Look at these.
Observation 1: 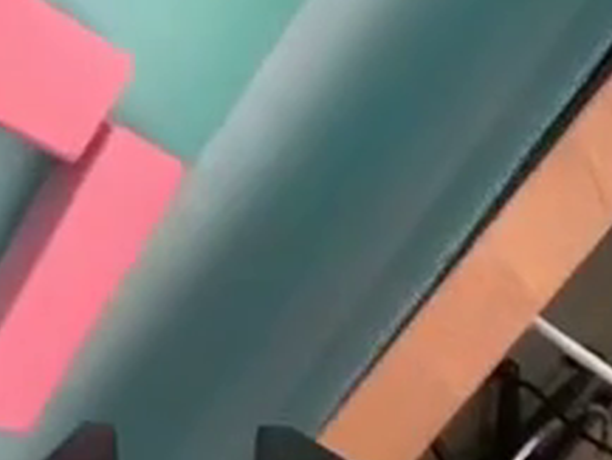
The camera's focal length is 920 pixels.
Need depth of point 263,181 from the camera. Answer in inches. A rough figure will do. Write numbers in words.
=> nine inches
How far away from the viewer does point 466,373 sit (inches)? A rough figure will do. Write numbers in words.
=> fourteen inches
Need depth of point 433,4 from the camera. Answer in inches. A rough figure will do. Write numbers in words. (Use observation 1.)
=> nine inches
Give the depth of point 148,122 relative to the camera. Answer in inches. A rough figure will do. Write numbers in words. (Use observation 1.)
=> eight inches
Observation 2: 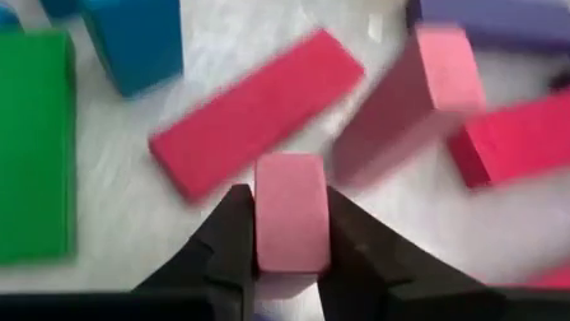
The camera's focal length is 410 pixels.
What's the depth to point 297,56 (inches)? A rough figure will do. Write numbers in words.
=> seven inches
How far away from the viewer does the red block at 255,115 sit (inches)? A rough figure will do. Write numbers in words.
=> six inches
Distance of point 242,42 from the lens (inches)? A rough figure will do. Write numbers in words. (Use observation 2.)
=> seven inches
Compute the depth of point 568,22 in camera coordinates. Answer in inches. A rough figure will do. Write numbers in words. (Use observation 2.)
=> eight inches
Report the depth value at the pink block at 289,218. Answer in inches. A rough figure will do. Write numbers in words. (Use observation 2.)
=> three inches
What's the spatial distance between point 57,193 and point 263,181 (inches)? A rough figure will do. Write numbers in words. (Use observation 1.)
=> two inches
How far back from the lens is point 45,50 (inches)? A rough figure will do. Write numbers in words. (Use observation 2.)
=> six inches
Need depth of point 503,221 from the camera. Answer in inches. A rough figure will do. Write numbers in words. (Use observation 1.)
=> thirteen inches
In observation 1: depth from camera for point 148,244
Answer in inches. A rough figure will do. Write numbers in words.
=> nine inches
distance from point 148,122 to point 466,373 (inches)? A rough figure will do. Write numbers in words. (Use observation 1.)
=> eight inches
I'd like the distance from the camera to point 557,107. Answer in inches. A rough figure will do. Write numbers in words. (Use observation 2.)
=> seven inches
